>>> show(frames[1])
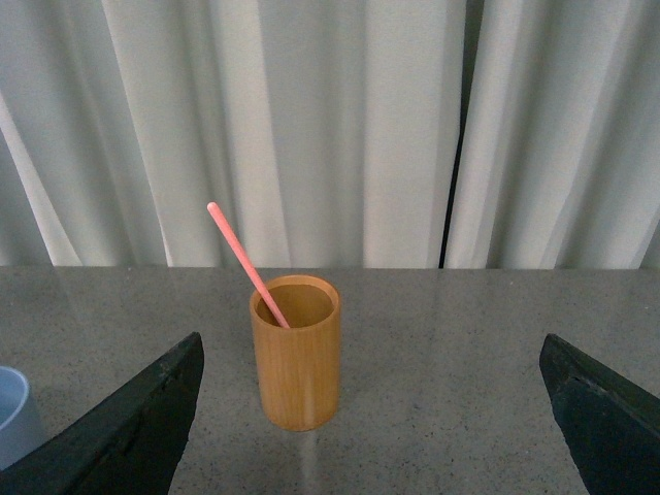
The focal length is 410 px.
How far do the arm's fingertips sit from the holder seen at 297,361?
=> roughly 25.2 centimeters
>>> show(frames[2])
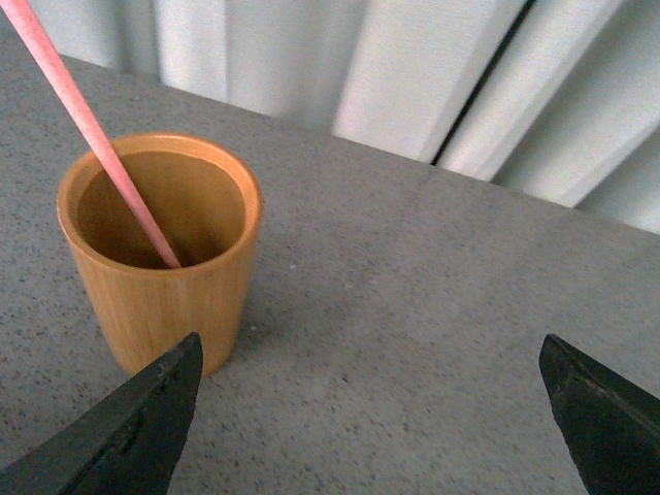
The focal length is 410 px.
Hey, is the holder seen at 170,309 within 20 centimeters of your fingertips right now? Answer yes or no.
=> yes
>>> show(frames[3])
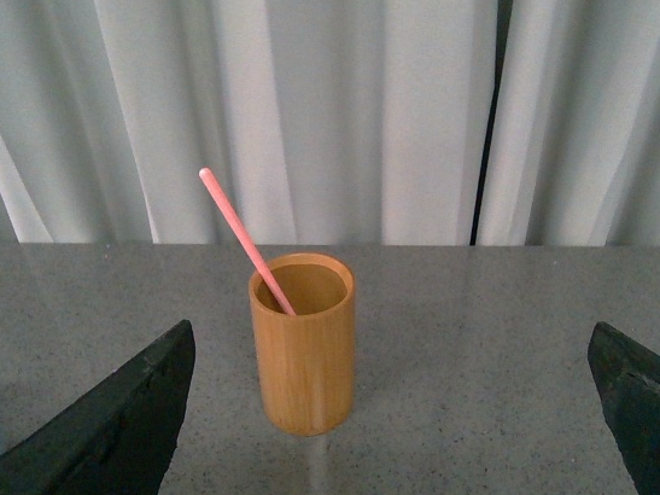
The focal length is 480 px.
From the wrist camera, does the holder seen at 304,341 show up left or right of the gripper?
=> left
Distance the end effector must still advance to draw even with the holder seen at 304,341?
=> roughly 17.4 centimeters
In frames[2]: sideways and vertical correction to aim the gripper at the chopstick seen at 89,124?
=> left by 10.9 centimeters; up by 3.1 centimeters
